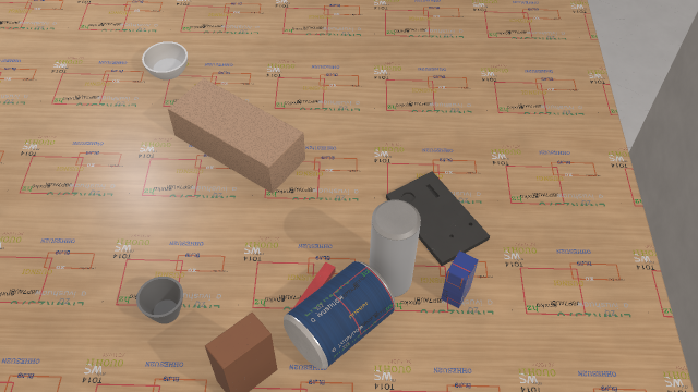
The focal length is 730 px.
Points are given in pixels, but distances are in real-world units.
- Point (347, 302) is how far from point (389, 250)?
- 7.2 centimetres
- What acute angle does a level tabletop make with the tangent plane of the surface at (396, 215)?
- 0°
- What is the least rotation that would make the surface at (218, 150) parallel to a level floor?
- 90°
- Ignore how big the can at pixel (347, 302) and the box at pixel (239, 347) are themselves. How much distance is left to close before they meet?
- 3.0 centimetres
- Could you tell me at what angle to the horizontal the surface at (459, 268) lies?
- 0°
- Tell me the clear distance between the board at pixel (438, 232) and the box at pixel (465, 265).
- 2.2 centimetres
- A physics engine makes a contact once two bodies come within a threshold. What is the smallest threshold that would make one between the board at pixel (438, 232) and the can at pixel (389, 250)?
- 3.9 centimetres
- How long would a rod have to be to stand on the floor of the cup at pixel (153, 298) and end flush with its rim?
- 3.4 centimetres
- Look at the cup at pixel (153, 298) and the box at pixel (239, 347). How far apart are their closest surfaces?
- 8.5 centimetres
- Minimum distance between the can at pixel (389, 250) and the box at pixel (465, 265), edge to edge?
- 3.9 centimetres
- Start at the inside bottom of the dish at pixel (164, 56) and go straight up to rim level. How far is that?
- 2.3 centimetres
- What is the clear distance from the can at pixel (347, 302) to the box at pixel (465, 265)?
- 6.4 centimetres
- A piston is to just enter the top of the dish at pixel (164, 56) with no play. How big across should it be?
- 6.2 centimetres
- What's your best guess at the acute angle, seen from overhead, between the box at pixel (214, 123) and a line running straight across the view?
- 35°
